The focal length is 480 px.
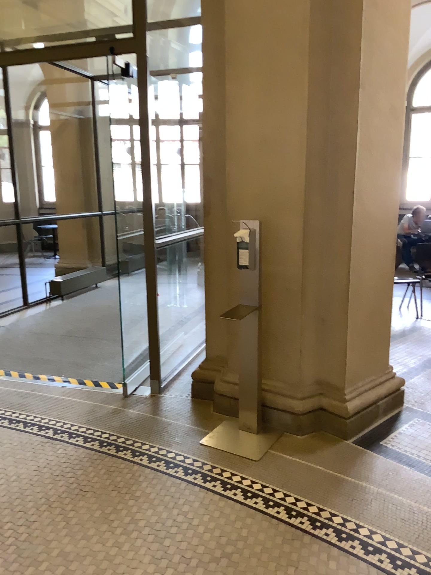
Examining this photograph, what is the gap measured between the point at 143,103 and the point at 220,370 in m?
1.92

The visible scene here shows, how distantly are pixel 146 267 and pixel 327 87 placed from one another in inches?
65.2

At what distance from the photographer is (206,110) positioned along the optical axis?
326 centimetres

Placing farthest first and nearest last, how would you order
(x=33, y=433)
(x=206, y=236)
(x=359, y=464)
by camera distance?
(x=206, y=236), (x=33, y=433), (x=359, y=464)

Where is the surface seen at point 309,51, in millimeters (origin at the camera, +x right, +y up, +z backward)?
(528, 1322, -2699)

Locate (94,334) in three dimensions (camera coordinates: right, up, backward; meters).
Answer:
(-1.26, -0.51, -4.95)

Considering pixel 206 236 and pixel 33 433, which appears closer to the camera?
pixel 33 433

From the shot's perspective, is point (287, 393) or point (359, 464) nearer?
point (359, 464)

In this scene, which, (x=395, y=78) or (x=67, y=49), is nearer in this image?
(x=395, y=78)

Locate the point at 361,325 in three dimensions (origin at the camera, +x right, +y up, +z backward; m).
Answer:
(0.93, -0.26, -3.07)

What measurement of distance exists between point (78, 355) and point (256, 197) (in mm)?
2407

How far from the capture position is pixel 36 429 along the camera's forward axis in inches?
122

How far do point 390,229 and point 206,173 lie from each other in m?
1.32

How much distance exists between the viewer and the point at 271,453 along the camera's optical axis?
2775 mm

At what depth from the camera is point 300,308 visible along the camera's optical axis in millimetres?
2992

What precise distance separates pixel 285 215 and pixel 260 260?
1.01ft

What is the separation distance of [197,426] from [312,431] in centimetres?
73

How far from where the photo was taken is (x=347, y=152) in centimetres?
275

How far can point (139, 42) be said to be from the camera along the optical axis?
10.3ft

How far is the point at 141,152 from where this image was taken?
3342 mm

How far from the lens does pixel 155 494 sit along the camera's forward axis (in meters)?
2.43

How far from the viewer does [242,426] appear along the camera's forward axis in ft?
9.99

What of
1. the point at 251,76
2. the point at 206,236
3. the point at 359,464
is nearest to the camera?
the point at 359,464
